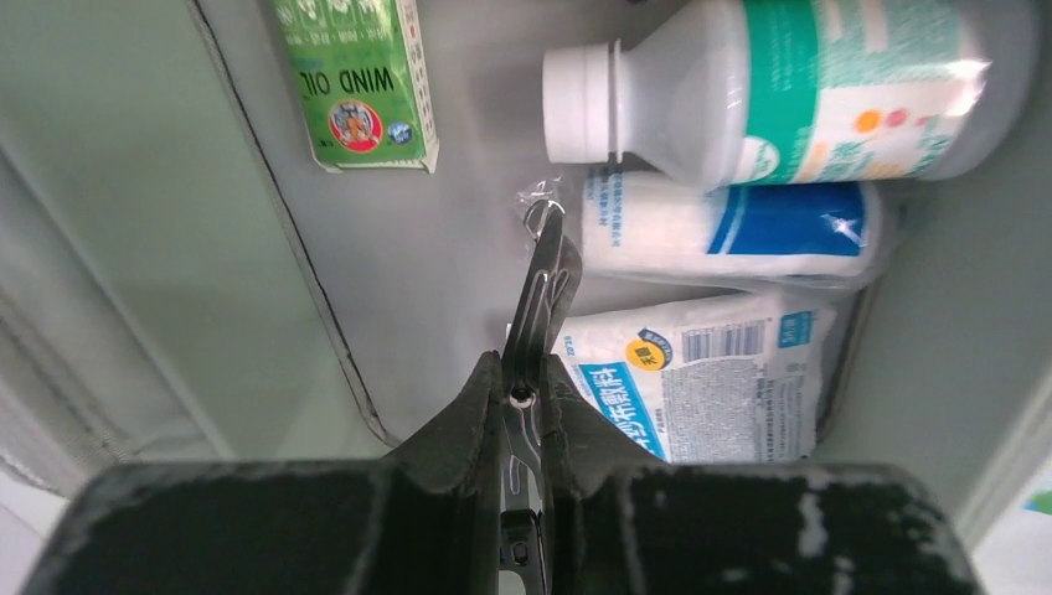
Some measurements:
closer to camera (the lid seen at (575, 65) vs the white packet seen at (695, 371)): lid
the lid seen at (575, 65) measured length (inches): 1
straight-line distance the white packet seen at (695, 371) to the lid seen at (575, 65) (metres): 0.12
